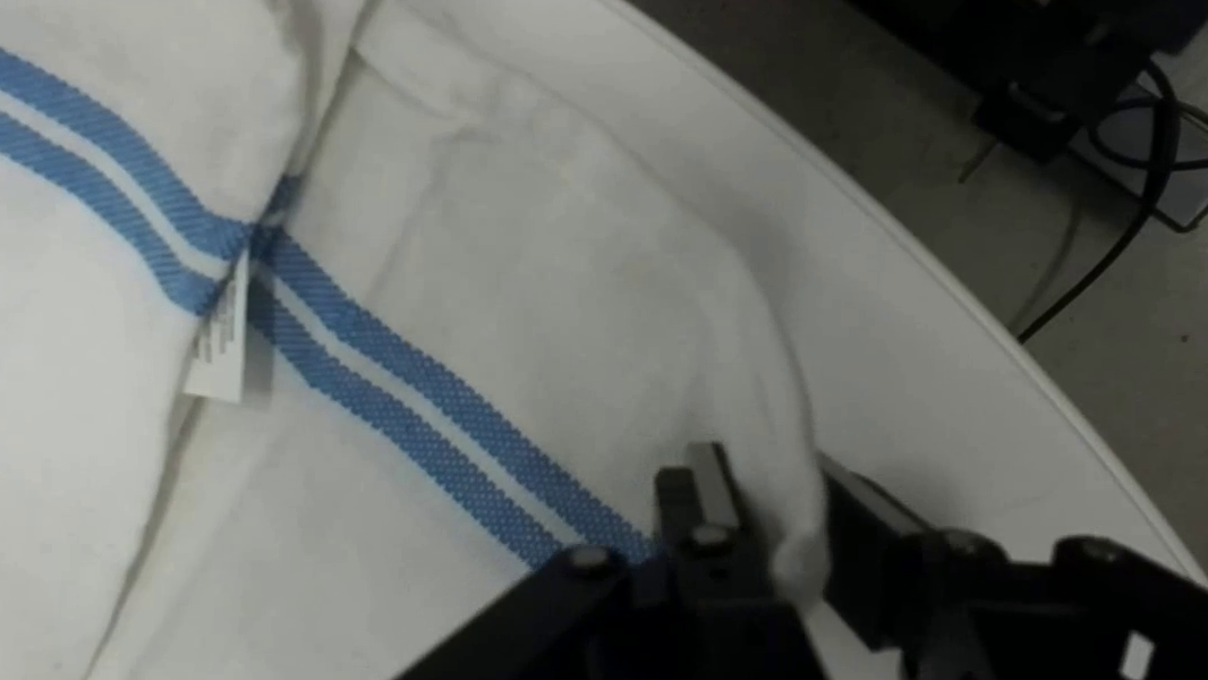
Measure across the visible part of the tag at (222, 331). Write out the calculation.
Real size ≈ 3.2 cm
Endpoints: (211, 399), (232, 271)
Size in pixels = √((232 - 211)² + (399 - 271)²) = 130 px
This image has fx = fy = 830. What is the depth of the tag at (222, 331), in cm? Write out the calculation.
Depth = focal length × real size / size in pixels = 830 × 3.2 / 130 = 20.4 cm
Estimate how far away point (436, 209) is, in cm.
17.8
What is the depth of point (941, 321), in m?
0.157
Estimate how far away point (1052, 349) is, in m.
0.877
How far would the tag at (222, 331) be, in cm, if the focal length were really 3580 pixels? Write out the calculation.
Depth = focal length × real size / size in pixels = 3580 × 3.2 / 130 = 88.1 cm
